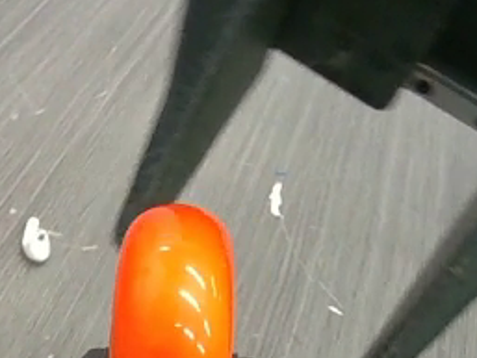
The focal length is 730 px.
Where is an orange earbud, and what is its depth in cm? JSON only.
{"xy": [171, 332], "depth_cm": 11.2}
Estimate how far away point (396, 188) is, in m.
0.501
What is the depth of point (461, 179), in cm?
52.1
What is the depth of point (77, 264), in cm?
40.5
